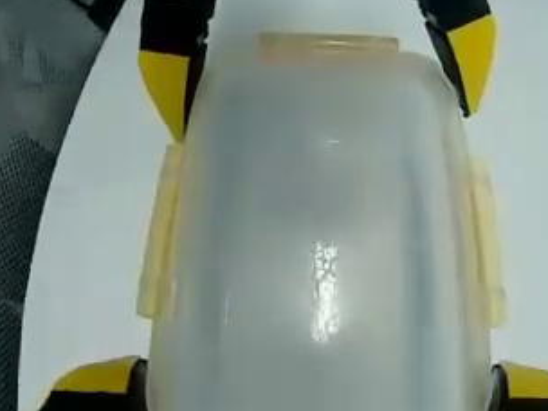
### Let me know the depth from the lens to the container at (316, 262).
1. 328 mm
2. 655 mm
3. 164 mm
3

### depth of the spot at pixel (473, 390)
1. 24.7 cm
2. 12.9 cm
2

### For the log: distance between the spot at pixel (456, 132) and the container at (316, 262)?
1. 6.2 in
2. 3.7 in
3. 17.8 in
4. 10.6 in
2

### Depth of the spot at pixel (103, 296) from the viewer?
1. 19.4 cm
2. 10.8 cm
1

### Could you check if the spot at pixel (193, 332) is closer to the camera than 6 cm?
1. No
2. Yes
1

